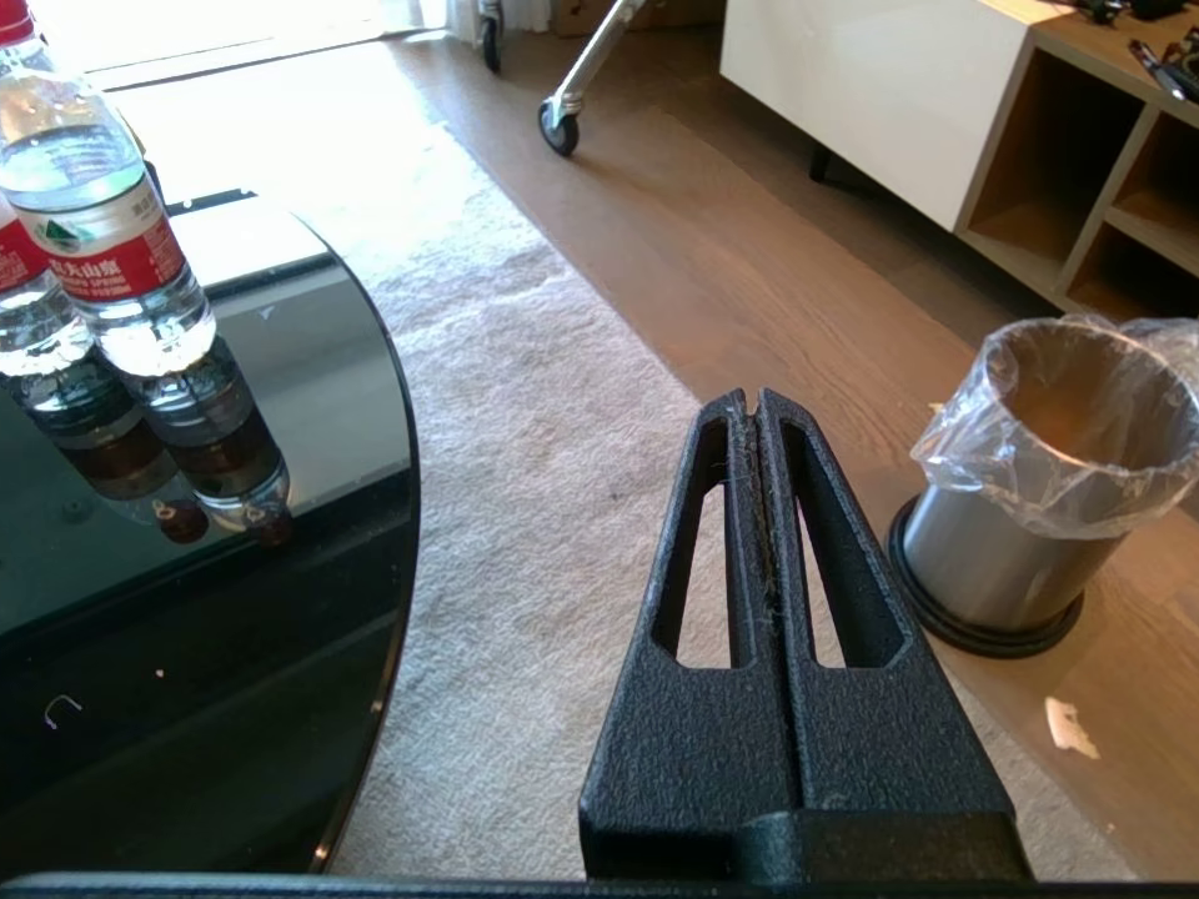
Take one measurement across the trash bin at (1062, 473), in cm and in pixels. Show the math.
Physical size ≈ 18.3 cm
Edge pixels: (960, 386), (1129, 531)
Size in the image = √((1129 - 960)² + (531 - 386)²) = 223 px
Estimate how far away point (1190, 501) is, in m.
1.064
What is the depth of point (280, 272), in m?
0.560
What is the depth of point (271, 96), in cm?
159.9
